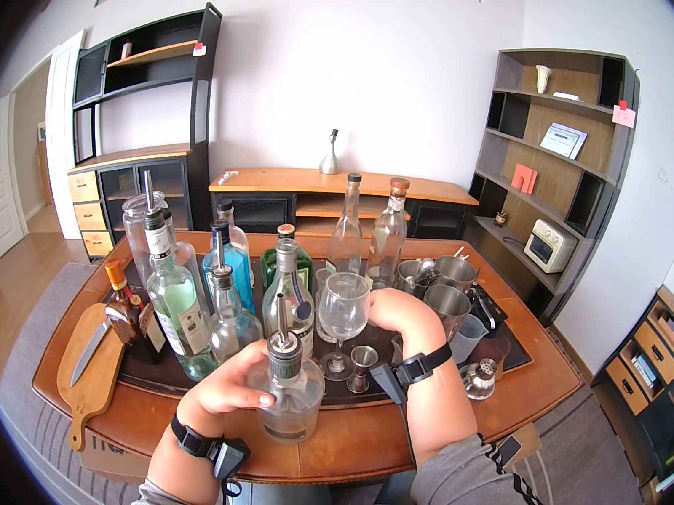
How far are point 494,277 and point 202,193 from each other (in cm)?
171.5

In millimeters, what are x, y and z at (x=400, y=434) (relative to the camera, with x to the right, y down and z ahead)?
(99, 307, 345)

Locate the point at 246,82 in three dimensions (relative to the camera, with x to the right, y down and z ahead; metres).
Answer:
(-0.645, -1.151, 1.415)

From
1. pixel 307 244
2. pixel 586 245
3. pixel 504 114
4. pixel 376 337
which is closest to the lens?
pixel 376 337

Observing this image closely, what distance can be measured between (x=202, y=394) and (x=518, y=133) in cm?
238.5

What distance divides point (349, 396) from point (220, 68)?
1964 millimetres

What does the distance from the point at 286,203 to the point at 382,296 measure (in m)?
1.215

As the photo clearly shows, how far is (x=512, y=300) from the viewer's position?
65.5 cm

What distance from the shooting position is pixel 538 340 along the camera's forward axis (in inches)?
20.33

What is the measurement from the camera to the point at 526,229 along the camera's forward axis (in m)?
1.710

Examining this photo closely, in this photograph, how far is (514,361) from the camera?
47.3 centimetres

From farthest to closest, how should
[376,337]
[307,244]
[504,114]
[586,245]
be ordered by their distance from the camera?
[504,114] → [586,245] → [307,244] → [376,337]

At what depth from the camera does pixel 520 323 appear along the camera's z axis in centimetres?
57.5

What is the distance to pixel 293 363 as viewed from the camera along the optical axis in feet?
0.727

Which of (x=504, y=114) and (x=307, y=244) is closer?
(x=307, y=244)

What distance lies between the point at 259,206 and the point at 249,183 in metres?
0.153

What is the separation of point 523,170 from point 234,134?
215.2cm

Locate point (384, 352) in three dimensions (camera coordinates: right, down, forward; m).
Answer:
(0.092, 0.201, 0.483)

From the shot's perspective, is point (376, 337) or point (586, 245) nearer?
point (376, 337)

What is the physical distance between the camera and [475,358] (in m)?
0.472

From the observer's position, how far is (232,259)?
44.4 centimetres

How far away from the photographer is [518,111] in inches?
57.27
